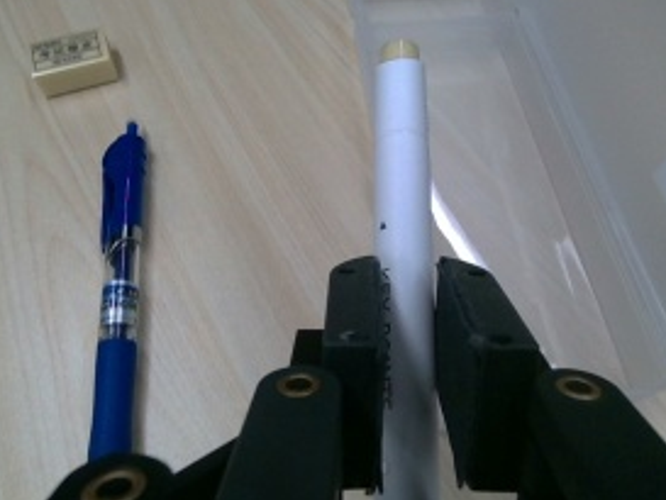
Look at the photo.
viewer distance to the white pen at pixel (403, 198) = 0.101 m.
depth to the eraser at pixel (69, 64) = 0.227 m.
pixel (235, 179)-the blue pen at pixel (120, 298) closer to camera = The blue pen at pixel (120, 298).
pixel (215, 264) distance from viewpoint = 0.192 m.
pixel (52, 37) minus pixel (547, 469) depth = 0.187 m.
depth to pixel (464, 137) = 0.222 m.
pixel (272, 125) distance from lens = 0.226 m.
